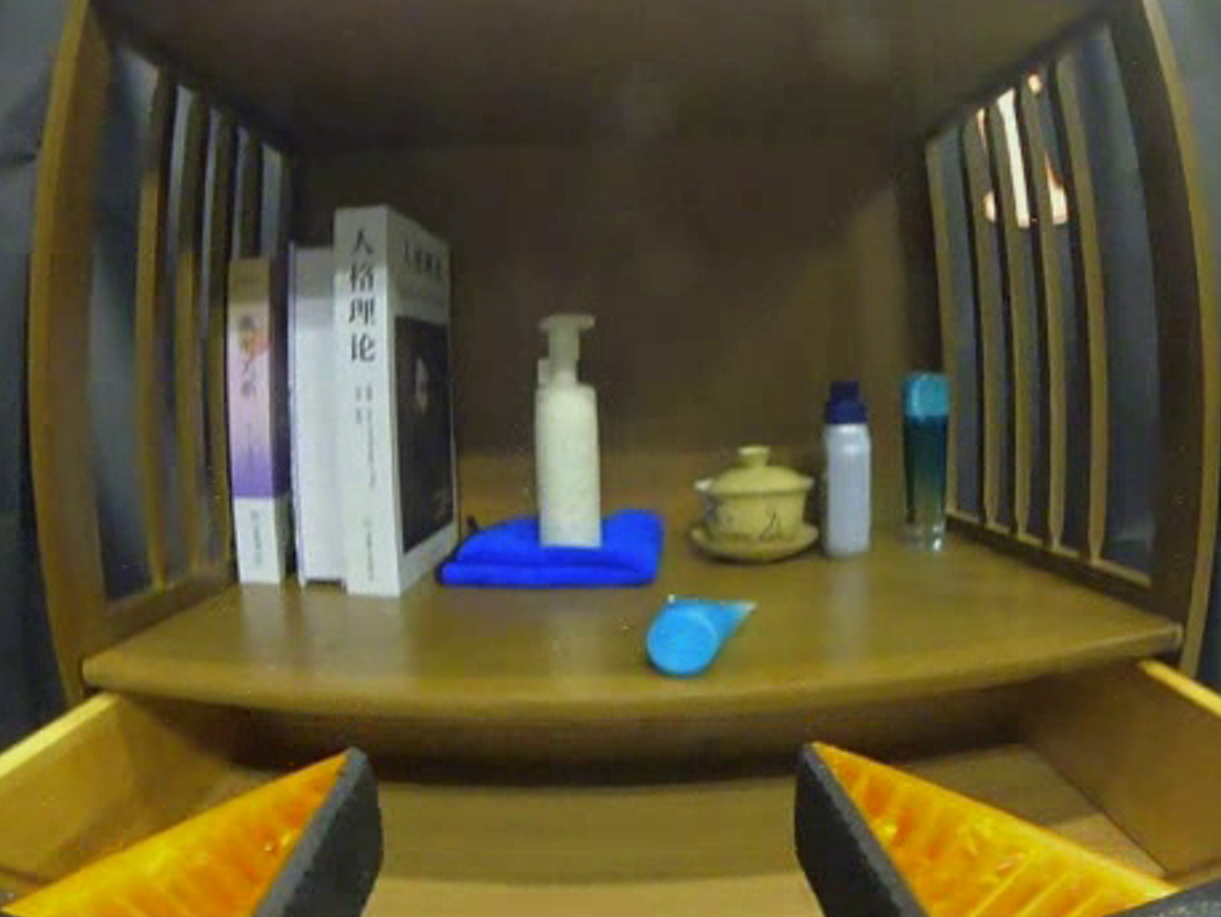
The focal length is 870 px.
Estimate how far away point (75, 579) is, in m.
0.35
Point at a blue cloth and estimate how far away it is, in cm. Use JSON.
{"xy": [497, 555], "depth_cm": 54.4}
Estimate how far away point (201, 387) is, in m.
0.52
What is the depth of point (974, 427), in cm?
65.1
